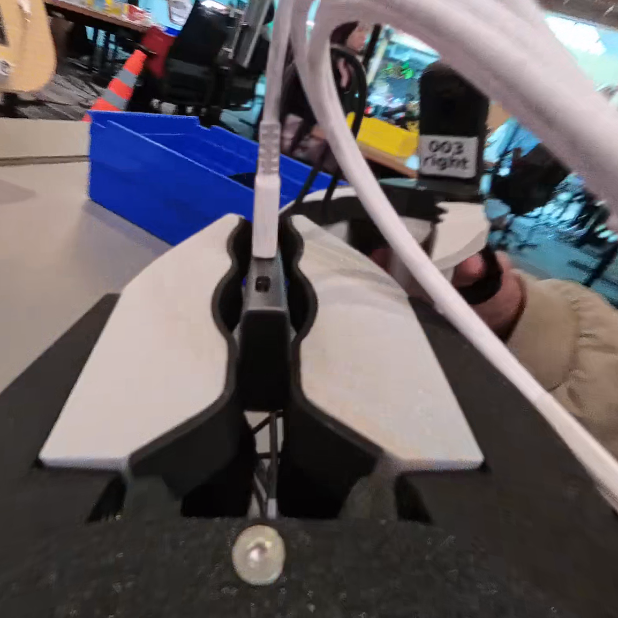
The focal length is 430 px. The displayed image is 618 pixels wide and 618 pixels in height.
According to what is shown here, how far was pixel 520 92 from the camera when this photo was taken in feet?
0.18

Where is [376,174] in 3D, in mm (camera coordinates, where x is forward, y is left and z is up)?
(1901, -289, 620)

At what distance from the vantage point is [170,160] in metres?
0.41

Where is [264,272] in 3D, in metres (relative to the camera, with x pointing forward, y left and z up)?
(0.097, 0.011, 0.009)

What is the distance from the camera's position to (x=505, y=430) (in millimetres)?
73

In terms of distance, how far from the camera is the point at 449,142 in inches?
11.82

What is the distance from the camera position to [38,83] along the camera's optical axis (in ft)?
1.28

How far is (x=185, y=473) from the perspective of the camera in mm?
72

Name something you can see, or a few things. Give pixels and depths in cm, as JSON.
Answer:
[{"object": "white USB-C plug", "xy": [265, 214], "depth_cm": 10.2}, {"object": "slim dark hub", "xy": [264, 342], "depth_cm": 8.4}, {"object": "blue bin", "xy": [175, 181], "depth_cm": 41.8}]

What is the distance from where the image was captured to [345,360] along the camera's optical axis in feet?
0.27

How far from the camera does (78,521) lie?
57 mm

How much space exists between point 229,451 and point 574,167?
6.9 centimetres
